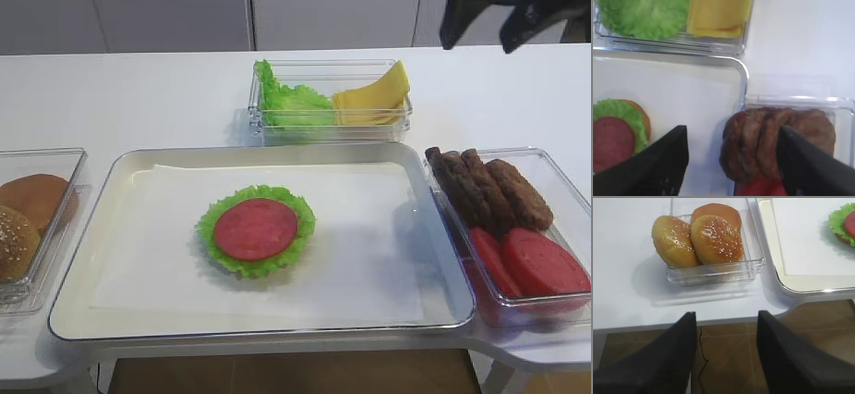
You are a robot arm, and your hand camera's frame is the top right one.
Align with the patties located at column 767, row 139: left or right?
Right
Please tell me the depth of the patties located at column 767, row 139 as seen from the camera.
23.0 centimetres
